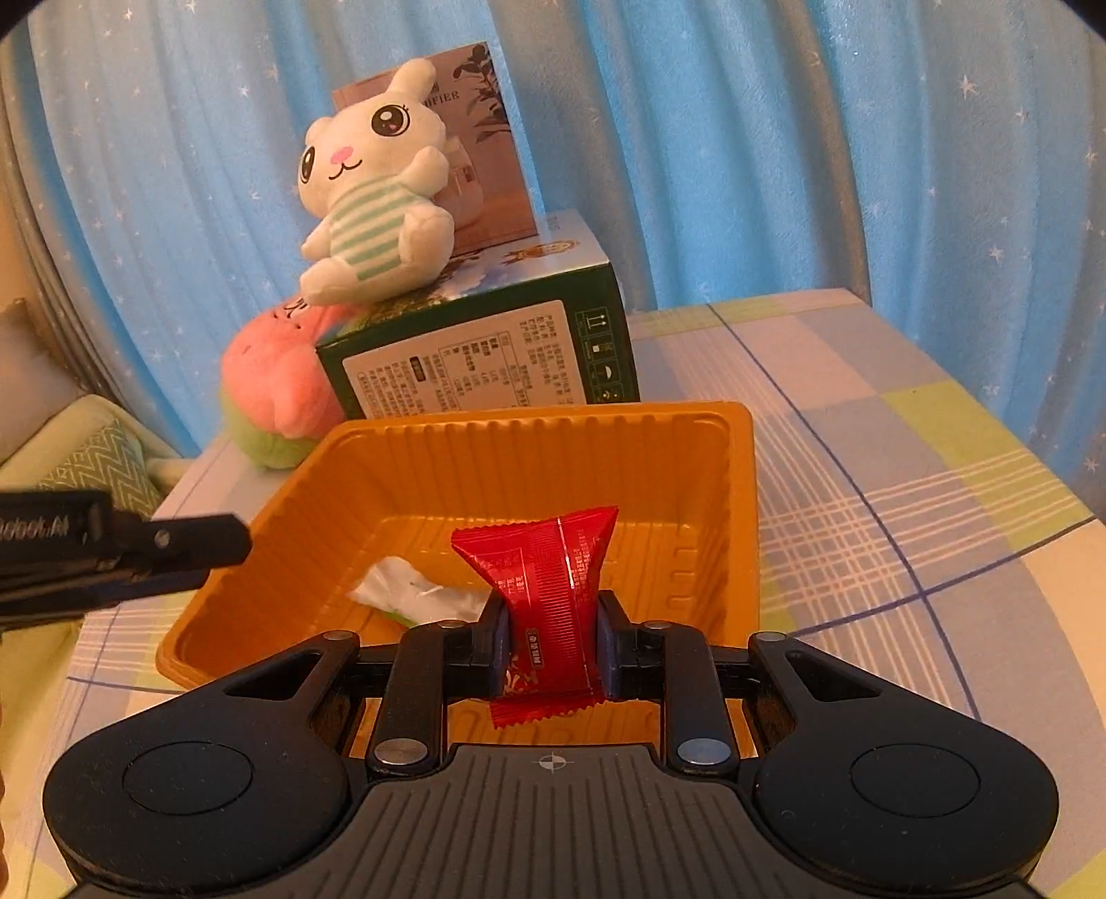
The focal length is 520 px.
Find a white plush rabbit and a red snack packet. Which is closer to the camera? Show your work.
White plush rabbit: at (374, 163), depth ≈ 28.4 cm
Red snack packet: at (543, 566), depth ≈ 12.8 cm
Compare the depths: 12.8 < 28.4
Closer to the camera: red snack packet
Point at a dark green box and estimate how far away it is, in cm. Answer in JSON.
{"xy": [524, 323], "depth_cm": 31.1}
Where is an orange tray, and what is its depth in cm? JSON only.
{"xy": [381, 488], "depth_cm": 34.2}
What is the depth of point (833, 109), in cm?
35.6
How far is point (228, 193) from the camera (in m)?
0.603
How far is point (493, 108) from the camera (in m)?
0.337
